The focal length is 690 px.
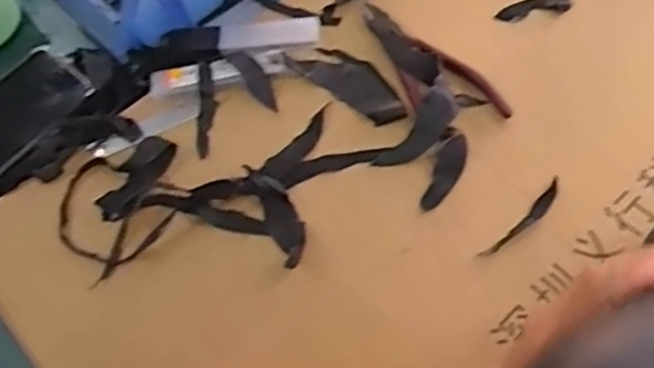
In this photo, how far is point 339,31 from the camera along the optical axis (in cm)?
56.3

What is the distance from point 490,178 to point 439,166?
0.037 m

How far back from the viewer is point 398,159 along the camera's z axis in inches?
19.36

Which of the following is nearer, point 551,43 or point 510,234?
point 510,234

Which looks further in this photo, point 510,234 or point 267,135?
point 267,135

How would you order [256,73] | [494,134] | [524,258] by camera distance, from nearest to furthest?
[524,258] < [494,134] < [256,73]

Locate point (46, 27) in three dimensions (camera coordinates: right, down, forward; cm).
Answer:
(-25.4, -14.4, 65.3)

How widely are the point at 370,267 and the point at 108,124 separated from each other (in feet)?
0.771

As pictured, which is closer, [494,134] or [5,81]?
[494,134]

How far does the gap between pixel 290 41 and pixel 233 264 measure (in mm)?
194

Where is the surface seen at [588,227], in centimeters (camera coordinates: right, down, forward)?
(17.2, 2.9, 44.0)

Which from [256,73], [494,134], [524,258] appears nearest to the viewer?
[524,258]

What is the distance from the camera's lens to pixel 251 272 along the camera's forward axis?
0.465m

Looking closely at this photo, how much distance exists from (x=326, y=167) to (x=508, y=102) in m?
0.142

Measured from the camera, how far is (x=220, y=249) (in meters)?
0.482

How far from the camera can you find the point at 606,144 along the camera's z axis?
1.543 feet

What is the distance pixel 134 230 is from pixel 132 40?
17.2 cm

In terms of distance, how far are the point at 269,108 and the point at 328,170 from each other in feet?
0.253

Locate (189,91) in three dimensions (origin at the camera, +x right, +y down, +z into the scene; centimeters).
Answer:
(-10.6, -7.3, 55.2)

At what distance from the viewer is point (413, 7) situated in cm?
56.4

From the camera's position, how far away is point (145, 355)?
0.415m

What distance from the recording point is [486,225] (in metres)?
0.454

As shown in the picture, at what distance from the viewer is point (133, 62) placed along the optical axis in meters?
0.582
